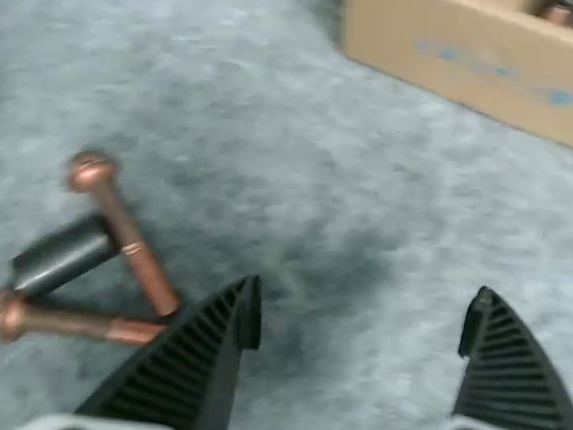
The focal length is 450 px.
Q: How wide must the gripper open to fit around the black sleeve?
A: 1.9 cm
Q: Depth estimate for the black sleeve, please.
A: 16.4 cm
